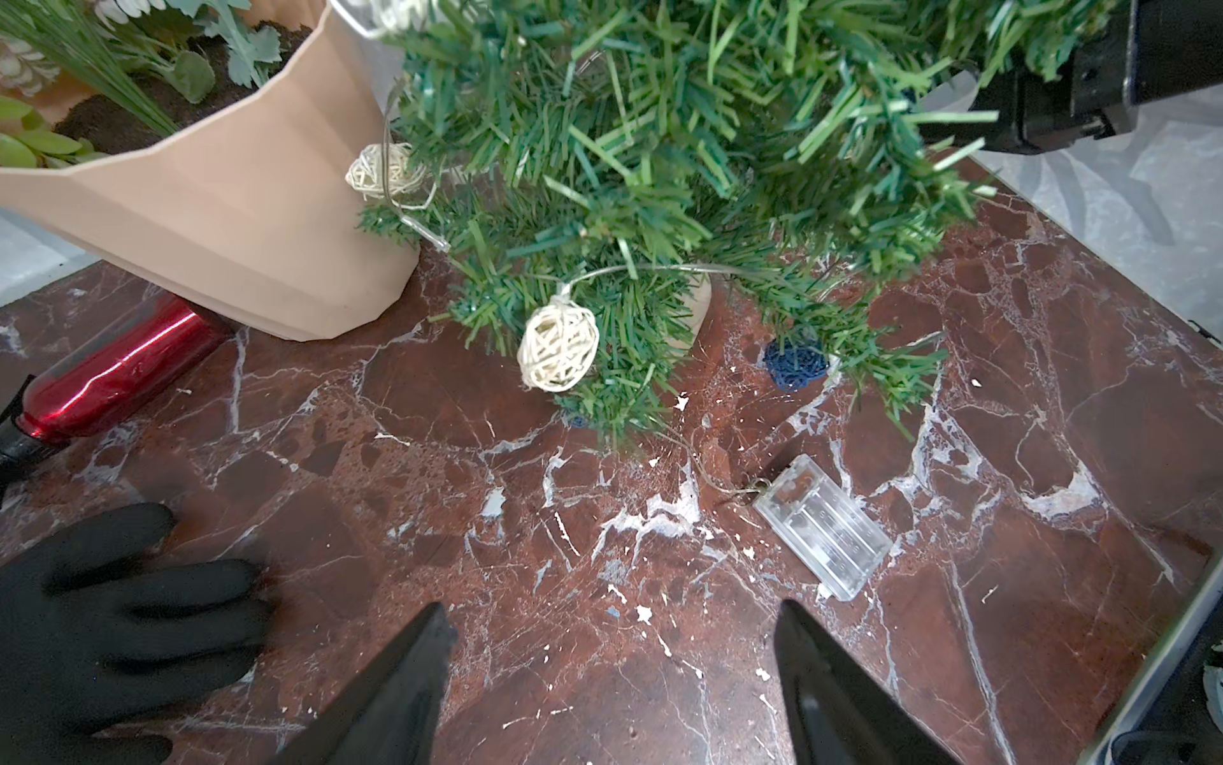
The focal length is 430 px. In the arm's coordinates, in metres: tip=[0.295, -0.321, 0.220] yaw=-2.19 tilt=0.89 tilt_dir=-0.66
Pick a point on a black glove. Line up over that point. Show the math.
Black glove: pixel (121, 641)
Going straight down, the gripper lands at: (595, 600)
Gap right in the picture ≈ -0.275 m
Gap up in the picture ≈ -0.018 m
Picture right, in the arm's axes = (cos(yaw), sin(yaw)) = (cos(-2.19), sin(-2.19)) = (-0.580, -0.814)
Picture up, in the arm's axes = (-sin(yaw), cos(yaw)) = (0.814, -0.580)
Move = gap right × picture right + gap up × picture up = -0.275 × (-0.580, -0.814) + (-0.018) × (0.814, -0.580) = (0.145, 0.234) m
Target = tip + move = (0.295, -0.321) + (0.145, 0.234) = (0.440, -0.087) m
Distance to move = √(0.145² + 0.234²) = 0.275 m
Lined up to begin with (within 0.02 m)? 0.275 ≥ 0.02, so no
